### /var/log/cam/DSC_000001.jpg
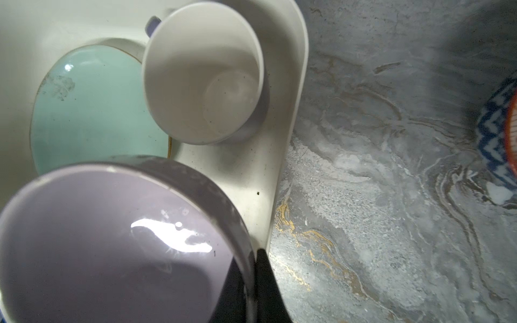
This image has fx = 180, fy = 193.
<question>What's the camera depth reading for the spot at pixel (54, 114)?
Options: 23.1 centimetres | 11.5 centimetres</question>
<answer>23.1 centimetres</answer>
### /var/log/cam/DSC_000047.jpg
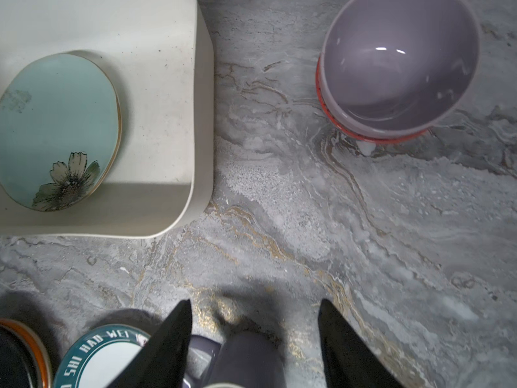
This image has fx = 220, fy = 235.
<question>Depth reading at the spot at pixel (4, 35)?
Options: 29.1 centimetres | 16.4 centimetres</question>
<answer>29.1 centimetres</answer>
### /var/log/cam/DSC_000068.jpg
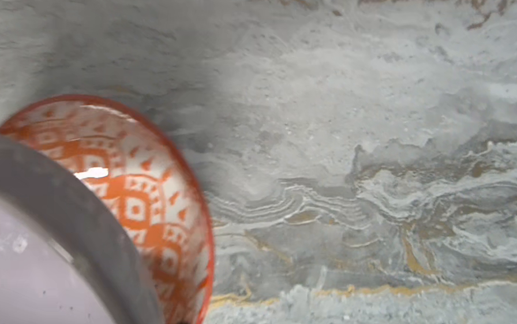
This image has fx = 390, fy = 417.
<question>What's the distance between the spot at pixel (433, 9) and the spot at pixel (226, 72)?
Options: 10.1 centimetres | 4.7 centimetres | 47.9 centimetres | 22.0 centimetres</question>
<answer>10.1 centimetres</answer>
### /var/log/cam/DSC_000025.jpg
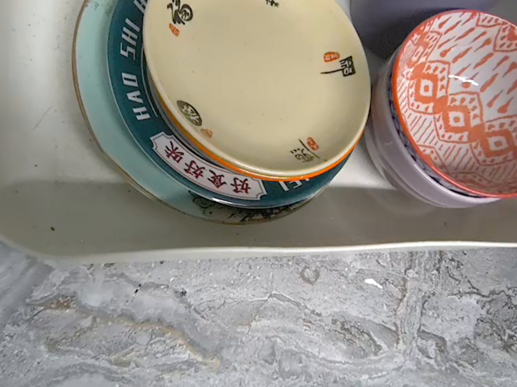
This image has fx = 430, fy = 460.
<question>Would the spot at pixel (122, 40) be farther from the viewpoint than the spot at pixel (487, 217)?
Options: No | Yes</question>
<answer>No</answer>
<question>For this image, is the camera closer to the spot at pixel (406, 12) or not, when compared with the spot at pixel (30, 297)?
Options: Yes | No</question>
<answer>No</answer>
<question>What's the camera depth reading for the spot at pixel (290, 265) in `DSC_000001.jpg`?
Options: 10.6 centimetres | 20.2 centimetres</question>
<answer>20.2 centimetres</answer>
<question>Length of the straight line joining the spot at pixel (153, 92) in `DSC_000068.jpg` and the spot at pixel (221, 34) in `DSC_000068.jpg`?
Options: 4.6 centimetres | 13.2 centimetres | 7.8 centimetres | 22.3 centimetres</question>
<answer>4.6 centimetres</answer>
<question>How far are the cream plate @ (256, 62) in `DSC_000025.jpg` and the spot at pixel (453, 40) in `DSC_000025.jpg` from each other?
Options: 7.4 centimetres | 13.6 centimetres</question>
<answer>13.6 centimetres</answer>
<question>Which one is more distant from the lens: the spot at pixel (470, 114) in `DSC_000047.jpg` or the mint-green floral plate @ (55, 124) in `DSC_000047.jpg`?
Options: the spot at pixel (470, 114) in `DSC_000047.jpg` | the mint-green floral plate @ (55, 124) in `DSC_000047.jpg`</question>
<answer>the mint-green floral plate @ (55, 124) in `DSC_000047.jpg`</answer>
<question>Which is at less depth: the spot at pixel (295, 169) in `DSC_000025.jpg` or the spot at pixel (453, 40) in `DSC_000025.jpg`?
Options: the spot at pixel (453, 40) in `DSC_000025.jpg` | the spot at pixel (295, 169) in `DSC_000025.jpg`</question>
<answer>the spot at pixel (295, 169) in `DSC_000025.jpg`</answer>
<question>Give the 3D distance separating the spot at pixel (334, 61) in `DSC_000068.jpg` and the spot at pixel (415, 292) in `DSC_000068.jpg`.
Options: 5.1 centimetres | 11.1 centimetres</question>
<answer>11.1 centimetres</answer>
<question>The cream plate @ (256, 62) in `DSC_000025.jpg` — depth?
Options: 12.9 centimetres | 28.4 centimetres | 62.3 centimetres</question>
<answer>28.4 centimetres</answer>
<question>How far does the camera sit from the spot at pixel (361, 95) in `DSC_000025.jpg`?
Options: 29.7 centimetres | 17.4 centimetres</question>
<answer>29.7 centimetres</answer>
